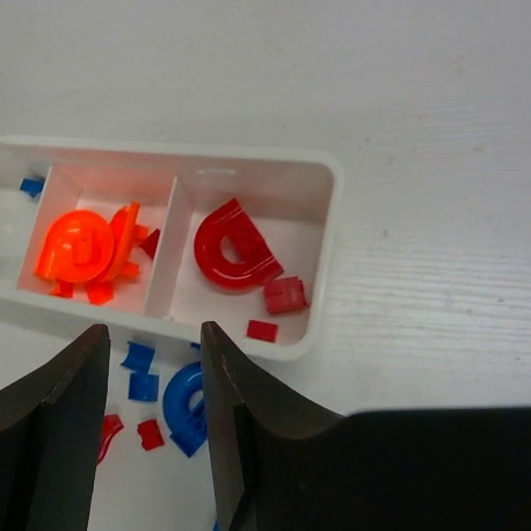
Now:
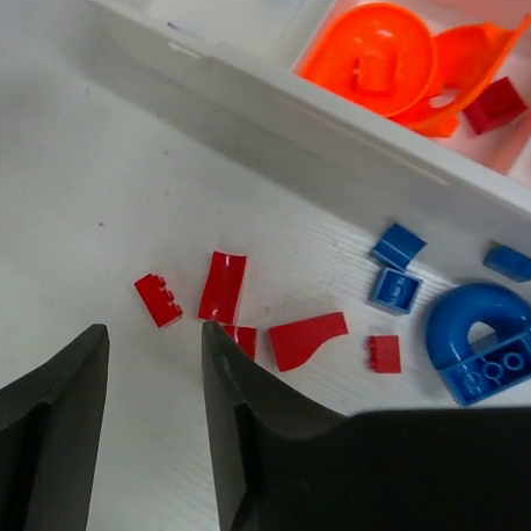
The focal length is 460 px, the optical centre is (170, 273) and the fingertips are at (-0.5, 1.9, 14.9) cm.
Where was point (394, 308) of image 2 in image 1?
[147, 400]
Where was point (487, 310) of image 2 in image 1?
[194, 382]
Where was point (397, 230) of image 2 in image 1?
[133, 347]
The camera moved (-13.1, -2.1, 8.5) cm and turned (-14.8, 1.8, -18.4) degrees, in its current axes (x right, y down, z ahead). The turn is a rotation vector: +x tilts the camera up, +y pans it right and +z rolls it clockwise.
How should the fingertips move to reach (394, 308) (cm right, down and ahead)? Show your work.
Same point in image 1: (147, 400)
Lens distortion: small
Corrected for the turn = (147, 400) rotated by (14.8, -1.8, 18.4) degrees = (115, 265)
Parallax in x = 115 − 394 = -279 px
Pixels from centre = 115 − 170 = -55 px
Depth = (focal length × move right − pixels from centre × move ahead) / parallax = (460 × (-13.1) − (-55) × 8.5) / (-279) = (-6026 − (-467.5)) / (-279) = -5558.5 / (-279) = 19.9 cm
Right of the camera = (x − centre x) × depth / focal length = (394 − 170) × 19.9 / 460 = 9.7 cm
Down from the camera = (y − centre y) × depth / focal length = (308 − 273) × 19.9 / 460 = 1.5 cm
From the fingertips = (right, down, depth) − fingertips = (9.7, 1.5, 19.9) − (-0.5, 1.9, 14.9) = (10.2, -0.4, 5.0) cm
Between the fingers? no
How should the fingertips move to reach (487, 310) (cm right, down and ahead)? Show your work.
Same point in image 1: (194, 382)
Lens distortion: small
Corrected for the turn = (194, 382) rotated by (14.8, -1.8, 18.4) degrees = (163, 263)
Parallax in x = 163 − 487 = -324 px
Pixels from centre = 163 − 170 = -7 px
Depth = (focal length × move right − pixels from centre × move ahead) / parallax = (460 × (-13.1) − (-7) × 8.5) / (-324) = (-6026 − (-59.5)) / (-324) = -5966.5 / (-324) = 18.4 cm
Right of the camera ≈ 12.9 cm
Down from the camera ≈ 1.5 cm
From the fingertips = (right, down, depth) − fingertips = (12.9, 1.5, 18.4) − (-0.5, 1.9, 14.9) = (13.4, -0.4, 3.5) cm
Between the fingers? no
